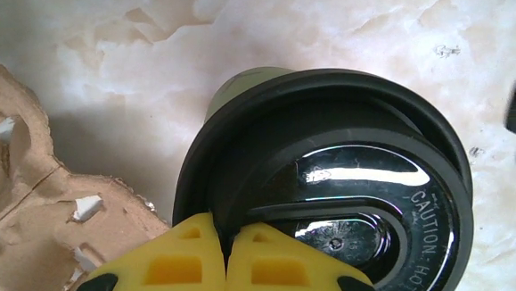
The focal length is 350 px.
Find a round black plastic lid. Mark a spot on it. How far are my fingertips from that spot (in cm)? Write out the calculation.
Where the fingertips would meet: at (227, 237), depth ~ 9.4 cm
Round black plastic lid: at (338, 178), depth ~ 8.9 cm
Ahead = object depth - fingertip depth = 8.9 - 9.4 = -0.5 cm
Right of the fingertips ~ 2.8 cm
Down from the fingertips ~ -1.7 cm
Distance = sqrt(ahead**2 + right**2 + down**2) = sqrt((-0.5)**2 + 2.8**2 + (-1.7)**2) = 3.3 cm
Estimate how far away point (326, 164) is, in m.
0.09
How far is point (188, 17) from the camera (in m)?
0.19
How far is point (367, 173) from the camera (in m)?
0.09
